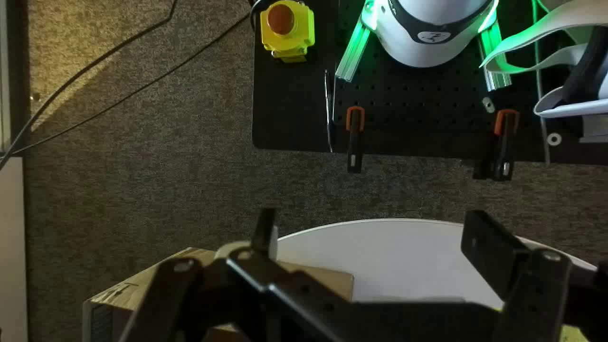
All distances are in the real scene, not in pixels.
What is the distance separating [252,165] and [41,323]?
1483 millimetres

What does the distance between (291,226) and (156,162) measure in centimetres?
71.6

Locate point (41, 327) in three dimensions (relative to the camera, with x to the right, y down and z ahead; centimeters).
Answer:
(-141.8, 82.4, 186.9)

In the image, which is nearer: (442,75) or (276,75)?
(442,75)

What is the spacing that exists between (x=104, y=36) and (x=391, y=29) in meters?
1.645

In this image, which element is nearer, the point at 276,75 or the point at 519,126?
the point at 519,126

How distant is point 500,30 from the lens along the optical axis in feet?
1.741

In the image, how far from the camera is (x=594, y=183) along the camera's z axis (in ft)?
4.112

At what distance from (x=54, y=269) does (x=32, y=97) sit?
0.891 m

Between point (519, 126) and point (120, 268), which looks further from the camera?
point (120, 268)

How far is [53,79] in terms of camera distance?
1.731 metres

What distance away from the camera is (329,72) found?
0.589 m

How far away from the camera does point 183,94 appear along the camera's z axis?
1581 mm

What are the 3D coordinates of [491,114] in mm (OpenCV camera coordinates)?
(285, -91, 535)

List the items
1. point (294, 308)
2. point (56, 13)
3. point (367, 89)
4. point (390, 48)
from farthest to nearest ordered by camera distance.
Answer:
1. point (56, 13)
2. point (367, 89)
3. point (390, 48)
4. point (294, 308)

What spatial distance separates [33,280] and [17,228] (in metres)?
0.294

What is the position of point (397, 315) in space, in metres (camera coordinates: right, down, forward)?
(0.024, 0.037, 0.091)

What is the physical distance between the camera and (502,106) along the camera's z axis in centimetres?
53.4

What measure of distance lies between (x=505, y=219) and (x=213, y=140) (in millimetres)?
1239

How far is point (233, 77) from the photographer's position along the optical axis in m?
1.520

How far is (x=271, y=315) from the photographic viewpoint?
95 millimetres

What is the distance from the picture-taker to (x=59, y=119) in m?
1.743

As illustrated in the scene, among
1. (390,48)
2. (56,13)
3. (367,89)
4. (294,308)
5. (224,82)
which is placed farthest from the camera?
(56,13)
